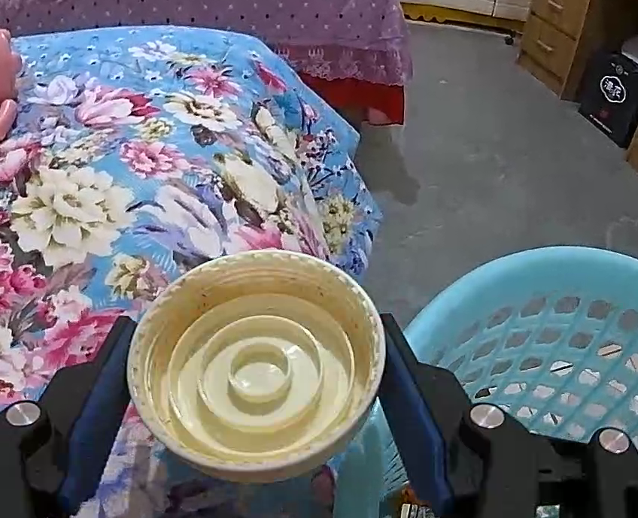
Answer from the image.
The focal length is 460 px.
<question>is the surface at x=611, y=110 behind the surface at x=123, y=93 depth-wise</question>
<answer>yes</answer>
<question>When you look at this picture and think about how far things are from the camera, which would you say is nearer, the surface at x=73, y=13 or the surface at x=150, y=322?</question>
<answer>the surface at x=150, y=322</answer>
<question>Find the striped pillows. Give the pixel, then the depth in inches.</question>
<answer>not in view</answer>
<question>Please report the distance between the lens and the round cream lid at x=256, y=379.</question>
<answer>about 4.1 inches</answer>
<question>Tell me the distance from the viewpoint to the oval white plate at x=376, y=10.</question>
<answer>not in view</answer>
